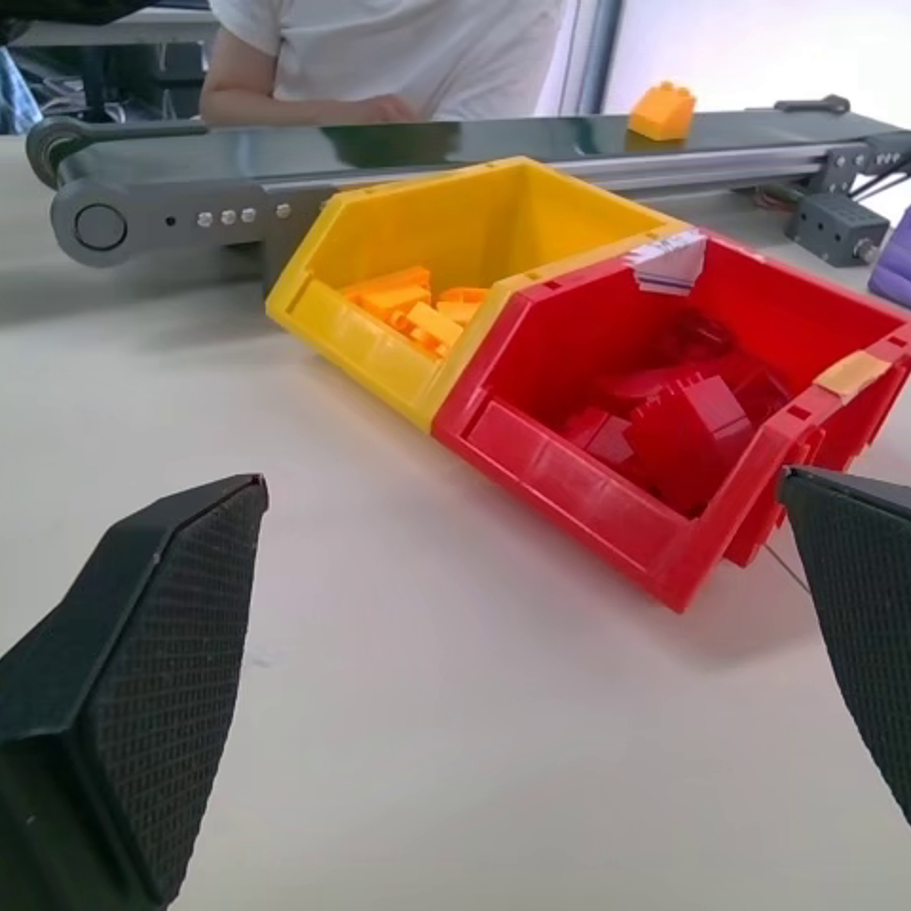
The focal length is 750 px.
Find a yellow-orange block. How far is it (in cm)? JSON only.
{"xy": [663, 114], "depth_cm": 54.8}
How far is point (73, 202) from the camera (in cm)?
32.7
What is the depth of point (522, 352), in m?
0.288
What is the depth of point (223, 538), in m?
0.086
